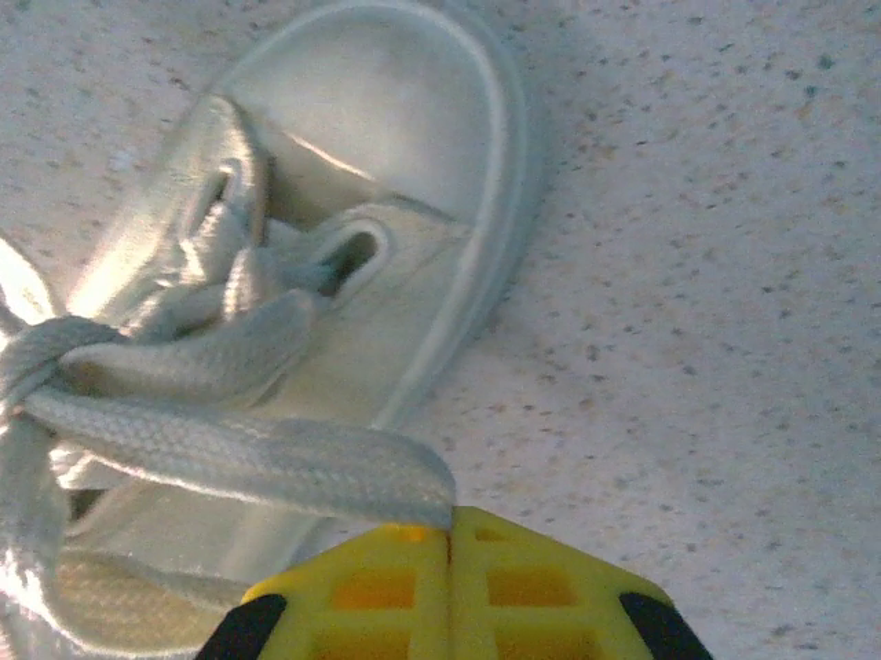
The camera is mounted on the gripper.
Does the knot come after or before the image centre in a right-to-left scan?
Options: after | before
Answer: after
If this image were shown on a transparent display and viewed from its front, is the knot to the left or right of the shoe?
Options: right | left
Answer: left
